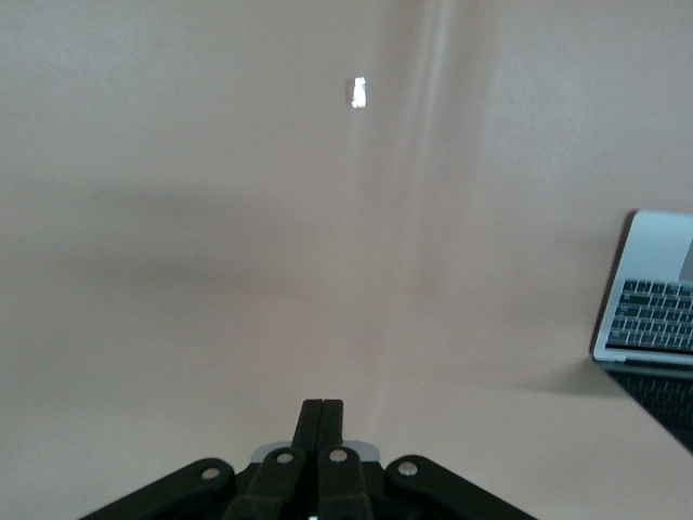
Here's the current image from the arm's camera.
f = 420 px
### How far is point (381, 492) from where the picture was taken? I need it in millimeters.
109 mm

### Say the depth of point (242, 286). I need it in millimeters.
563 mm

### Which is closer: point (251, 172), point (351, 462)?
point (351, 462)

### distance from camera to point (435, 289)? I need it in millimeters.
562 mm

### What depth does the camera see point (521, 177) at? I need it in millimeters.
518 mm

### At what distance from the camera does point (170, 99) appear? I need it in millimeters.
494 mm

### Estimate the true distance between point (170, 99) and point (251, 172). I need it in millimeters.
126 mm

